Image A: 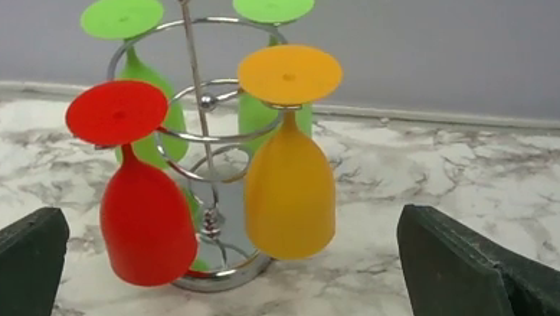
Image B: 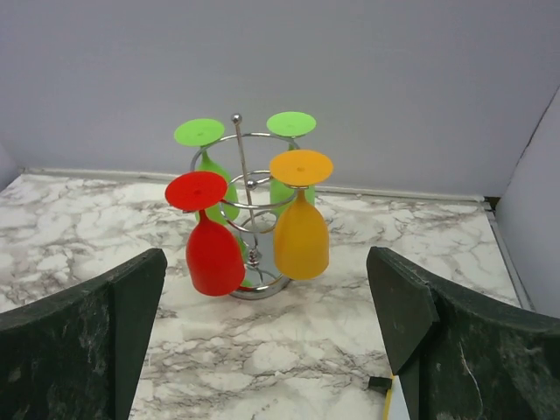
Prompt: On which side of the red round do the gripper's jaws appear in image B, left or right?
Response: Right.

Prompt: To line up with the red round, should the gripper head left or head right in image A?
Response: Left.

